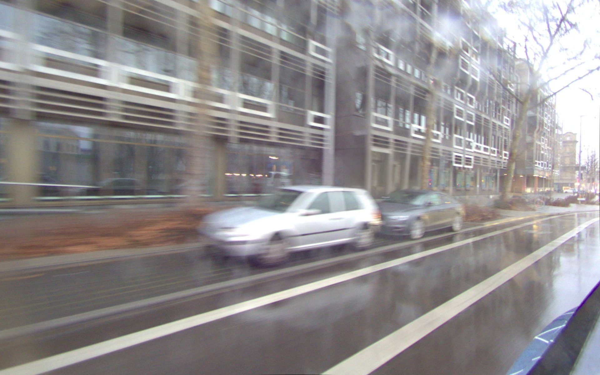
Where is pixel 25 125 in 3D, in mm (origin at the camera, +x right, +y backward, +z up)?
(-9330, -10690, 1930)

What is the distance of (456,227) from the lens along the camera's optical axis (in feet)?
35.0

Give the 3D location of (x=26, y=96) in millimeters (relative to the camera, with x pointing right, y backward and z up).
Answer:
(-9149, -10517, 2850)

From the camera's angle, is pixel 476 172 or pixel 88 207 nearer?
pixel 88 207

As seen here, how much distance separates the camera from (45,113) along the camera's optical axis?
35.7 ft

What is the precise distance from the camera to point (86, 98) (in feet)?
35.5

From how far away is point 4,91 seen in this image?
10.2 m

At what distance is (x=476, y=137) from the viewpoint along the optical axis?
33160 mm

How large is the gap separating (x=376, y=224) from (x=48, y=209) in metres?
11.0

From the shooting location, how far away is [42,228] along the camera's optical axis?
6811 mm

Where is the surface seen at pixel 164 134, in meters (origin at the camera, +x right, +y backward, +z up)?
(-6.08, -14.39, 2.20)

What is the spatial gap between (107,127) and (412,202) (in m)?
11.7

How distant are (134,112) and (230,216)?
9431 millimetres

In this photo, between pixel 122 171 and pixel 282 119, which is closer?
pixel 282 119

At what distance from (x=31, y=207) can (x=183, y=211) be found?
729 centimetres

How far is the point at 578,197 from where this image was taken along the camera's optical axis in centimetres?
3223

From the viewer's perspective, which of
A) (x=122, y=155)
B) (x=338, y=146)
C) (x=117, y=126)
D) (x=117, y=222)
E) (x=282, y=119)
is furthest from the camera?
(x=122, y=155)

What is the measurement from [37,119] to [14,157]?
1.54 meters

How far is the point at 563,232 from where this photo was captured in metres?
10.7

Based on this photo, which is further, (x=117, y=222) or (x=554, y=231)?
(x=554, y=231)

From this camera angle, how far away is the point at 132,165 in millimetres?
24726

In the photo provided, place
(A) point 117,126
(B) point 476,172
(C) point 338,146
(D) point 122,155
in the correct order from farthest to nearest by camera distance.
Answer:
1. (B) point 476,172
2. (D) point 122,155
3. (C) point 338,146
4. (A) point 117,126

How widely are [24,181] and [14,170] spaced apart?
441 millimetres
